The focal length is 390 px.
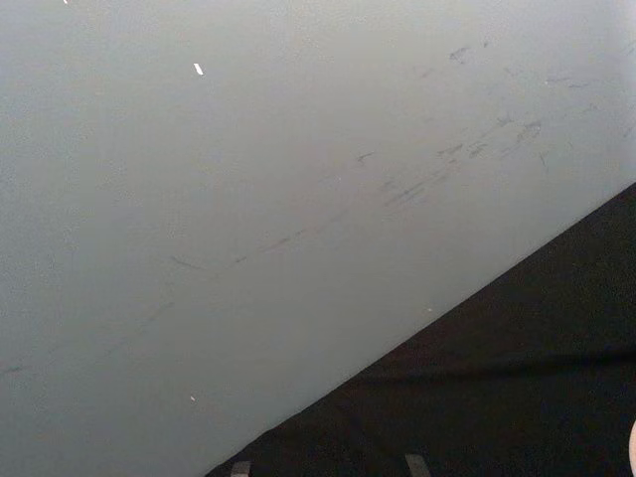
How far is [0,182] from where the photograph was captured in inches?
12.10

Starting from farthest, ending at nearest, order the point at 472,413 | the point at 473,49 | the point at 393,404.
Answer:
the point at 473,49 > the point at 393,404 > the point at 472,413

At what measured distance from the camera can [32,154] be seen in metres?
0.31

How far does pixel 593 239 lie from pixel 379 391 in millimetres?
237

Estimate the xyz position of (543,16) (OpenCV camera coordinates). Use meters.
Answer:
(0.268, -0.259, 0.464)

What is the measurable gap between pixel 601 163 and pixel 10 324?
676 millimetres

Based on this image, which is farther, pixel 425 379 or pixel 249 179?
pixel 249 179

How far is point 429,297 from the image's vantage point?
0.45 metres

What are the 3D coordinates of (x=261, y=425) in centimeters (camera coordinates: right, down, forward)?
(-5.8, 19.6, 39.4)

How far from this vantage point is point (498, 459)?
23.5cm

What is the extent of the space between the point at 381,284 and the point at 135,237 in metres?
0.25

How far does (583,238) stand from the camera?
0.36m

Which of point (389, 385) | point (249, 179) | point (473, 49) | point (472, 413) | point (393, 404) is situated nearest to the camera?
point (472, 413)

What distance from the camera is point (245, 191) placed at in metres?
0.37

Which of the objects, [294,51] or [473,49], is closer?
[294,51]

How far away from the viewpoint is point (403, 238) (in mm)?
430

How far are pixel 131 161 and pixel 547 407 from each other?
14.42 inches

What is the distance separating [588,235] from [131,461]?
1.551 ft

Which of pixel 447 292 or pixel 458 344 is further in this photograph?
pixel 447 292

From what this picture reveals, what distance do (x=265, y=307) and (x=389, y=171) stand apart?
0.19 m

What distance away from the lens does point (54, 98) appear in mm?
315

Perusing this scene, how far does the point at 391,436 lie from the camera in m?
0.29

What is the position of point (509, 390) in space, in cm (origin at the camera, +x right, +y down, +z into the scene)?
(13.2, 11.0, 27.1)
